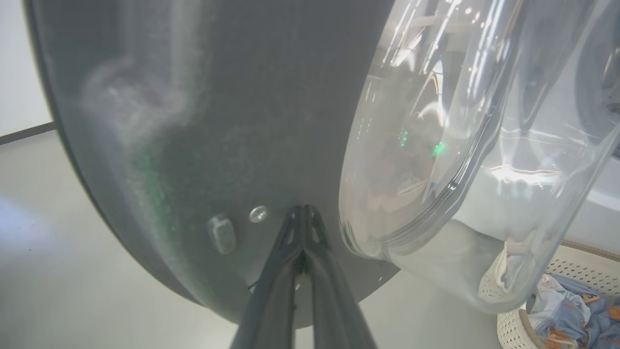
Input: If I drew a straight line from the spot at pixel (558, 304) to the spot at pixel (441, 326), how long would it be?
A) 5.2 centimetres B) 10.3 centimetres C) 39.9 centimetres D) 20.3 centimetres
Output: D
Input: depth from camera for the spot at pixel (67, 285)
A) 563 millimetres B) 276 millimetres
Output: A
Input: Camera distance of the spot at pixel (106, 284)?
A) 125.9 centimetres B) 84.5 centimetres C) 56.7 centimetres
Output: C
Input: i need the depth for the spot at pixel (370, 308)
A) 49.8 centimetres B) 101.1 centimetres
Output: A
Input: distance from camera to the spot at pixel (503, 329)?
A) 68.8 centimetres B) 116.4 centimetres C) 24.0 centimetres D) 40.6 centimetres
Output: D
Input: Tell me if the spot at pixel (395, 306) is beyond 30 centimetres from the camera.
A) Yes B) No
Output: A
